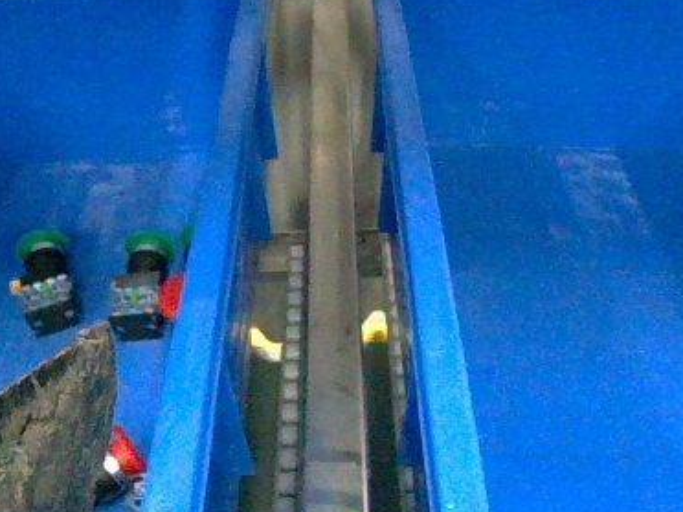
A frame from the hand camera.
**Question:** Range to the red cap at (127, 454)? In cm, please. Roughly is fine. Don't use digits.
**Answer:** Forty-four centimetres.

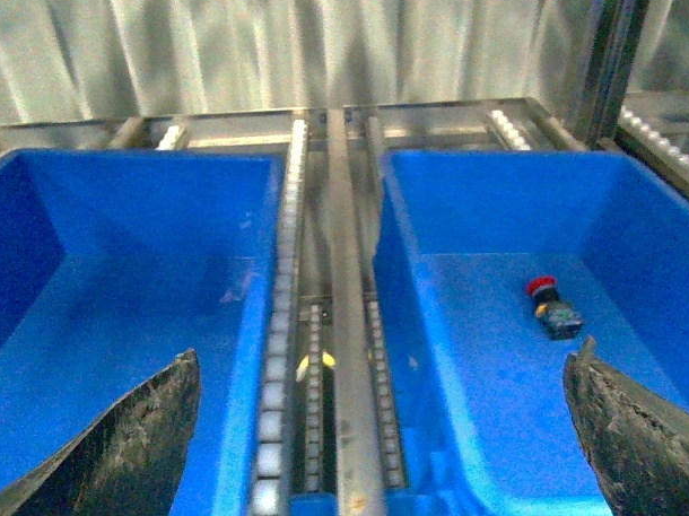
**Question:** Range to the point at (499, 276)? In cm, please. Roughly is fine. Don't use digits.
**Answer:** Sixty-six centimetres.

